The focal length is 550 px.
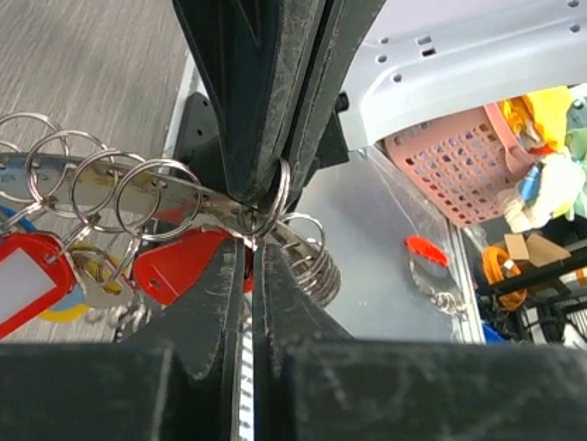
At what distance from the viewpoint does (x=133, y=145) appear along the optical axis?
423 millimetres

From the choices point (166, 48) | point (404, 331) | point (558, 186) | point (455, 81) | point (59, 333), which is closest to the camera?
point (59, 333)

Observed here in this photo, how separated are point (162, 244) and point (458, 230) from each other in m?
0.863

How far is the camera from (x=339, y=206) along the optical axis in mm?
654

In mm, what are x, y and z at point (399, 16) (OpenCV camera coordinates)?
(129, -249, 670)

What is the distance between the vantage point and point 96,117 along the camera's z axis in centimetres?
40.3

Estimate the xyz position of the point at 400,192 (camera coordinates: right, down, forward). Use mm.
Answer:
(156, -42, 822)

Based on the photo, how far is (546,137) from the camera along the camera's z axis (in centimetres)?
75.4

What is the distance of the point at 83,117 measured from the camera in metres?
0.393

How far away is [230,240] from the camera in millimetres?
142

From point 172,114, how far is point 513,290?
3375mm

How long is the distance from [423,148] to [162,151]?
469 mm

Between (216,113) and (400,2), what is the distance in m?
0.576

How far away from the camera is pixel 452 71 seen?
354mm

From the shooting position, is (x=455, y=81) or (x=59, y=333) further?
(x=455, y=81)

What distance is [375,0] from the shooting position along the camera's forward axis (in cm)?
13.4

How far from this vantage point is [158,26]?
0.517 metres

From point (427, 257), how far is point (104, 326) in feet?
1.755

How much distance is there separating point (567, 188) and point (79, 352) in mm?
866

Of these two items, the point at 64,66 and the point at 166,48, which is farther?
the point at 166,48

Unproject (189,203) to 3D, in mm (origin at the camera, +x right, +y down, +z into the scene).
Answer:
(-28, -5, 145)

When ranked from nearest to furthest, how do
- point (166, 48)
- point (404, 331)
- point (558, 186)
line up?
1. point (166, 48)
2. point (404, 331)
3. point (558, 186)

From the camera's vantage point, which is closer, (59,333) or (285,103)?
(285,103)
